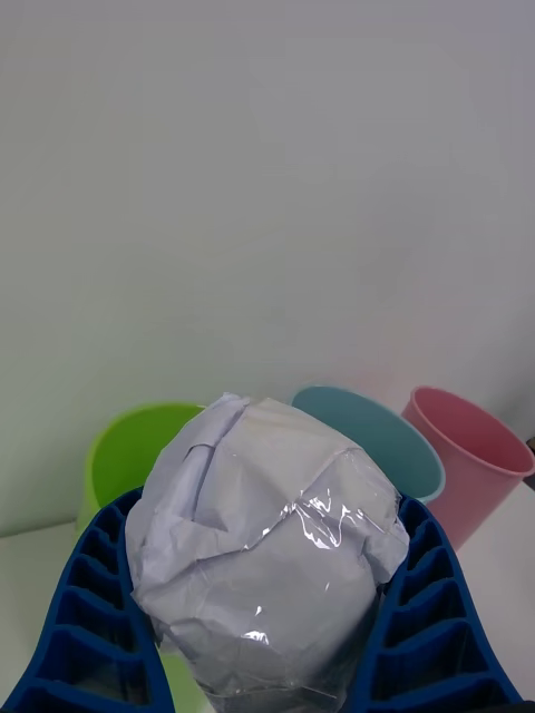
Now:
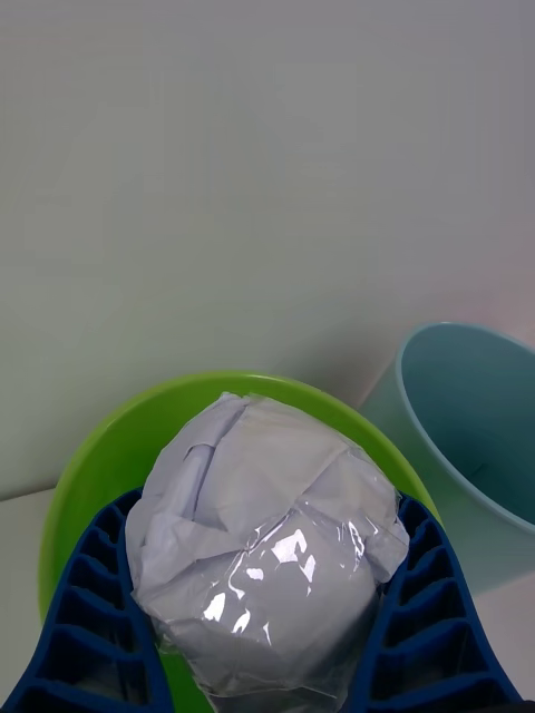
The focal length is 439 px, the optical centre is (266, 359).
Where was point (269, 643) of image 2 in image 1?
moved
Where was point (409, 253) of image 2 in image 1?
[300, 347]
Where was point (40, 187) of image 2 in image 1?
[71, 295]
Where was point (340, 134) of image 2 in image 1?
[250, 272]
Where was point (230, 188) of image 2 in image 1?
[184, 301]
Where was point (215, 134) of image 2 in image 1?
[177, 270]
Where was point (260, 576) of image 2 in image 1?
moved
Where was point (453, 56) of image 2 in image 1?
[310, 235]
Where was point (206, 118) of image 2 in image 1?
[173, 261]
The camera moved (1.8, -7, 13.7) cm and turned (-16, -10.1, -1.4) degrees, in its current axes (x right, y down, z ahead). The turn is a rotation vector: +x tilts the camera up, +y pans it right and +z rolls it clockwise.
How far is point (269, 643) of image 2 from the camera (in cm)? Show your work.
In image 1: it moved, so can't triangulate
Depth by eye ≈ 8.1 cm
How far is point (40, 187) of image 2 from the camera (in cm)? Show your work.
In image 1: (71, 295)
Lens distortion: small
Without the rotation = (71, 295) rotated by (16, 10.1, 1.4) degrees = (149, 165)
Shift in x = 149 − 40 = 109 px
Pixels from centre = 149 − 266 = -117 px
Depth = (focal length × move right − pixels from centre × move ahead) / shift = (439 × 1.8 − (-117) × 13.7) / 109 = (790.2 − (-1602.9)) / 109 = 2393.1 / 109 = 22.0 cm
